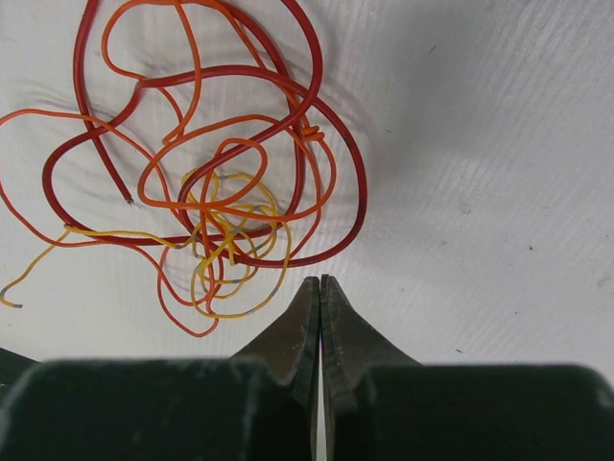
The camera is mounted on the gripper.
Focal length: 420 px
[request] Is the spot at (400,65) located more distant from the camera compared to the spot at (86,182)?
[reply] no
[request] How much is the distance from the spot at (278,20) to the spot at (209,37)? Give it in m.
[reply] 0.027 metres
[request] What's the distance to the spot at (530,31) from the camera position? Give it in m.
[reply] 0.119 metres
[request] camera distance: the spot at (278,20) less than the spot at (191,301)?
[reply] yes
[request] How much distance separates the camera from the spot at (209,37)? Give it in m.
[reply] 0.147 metres
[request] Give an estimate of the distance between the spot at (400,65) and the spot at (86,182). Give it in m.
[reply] 0.159 metres
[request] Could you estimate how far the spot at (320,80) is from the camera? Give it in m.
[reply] 0.137 metres
